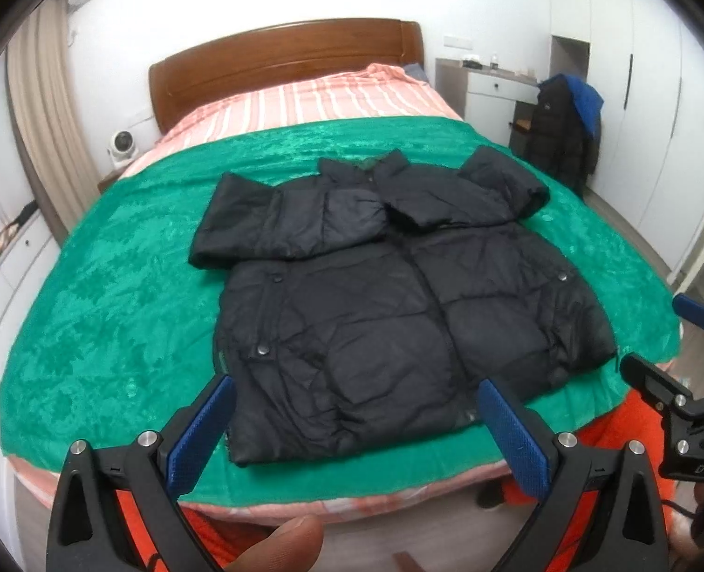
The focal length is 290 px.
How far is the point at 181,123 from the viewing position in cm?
142.3

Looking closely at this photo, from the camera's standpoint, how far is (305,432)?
0.225m

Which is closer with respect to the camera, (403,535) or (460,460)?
(460,460)

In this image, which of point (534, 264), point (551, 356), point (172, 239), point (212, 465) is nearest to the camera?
point (212, 465)

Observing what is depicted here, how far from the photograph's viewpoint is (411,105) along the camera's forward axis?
1300 millimetres

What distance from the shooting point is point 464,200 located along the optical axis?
0.450 metres

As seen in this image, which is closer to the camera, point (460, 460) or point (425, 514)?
point (460, 460)

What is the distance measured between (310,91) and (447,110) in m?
0.776

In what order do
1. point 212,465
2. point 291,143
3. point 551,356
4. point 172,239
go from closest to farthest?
point 212,465 → point 551,356 → point 172,239 → point 291,143

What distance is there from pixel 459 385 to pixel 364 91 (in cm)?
172.6

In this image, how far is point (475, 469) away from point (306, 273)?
0.307 metres

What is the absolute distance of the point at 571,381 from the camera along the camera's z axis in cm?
27.6

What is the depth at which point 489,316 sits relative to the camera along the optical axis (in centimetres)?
29.0

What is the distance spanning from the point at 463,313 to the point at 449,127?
1005mm

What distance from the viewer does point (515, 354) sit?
0.259 metres

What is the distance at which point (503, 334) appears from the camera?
0.898 feet

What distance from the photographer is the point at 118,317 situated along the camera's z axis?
352mm

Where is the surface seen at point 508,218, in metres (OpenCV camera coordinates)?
(0.262, -0.115, 0.423)

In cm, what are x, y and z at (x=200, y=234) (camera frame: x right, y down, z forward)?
(-21.8, -7.6, 36.6)

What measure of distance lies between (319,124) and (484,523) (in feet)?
4.854

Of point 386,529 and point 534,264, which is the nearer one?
point 534,264

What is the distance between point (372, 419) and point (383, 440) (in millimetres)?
25

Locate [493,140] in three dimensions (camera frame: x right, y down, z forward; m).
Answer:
(1.011, -1.058, 1.699)
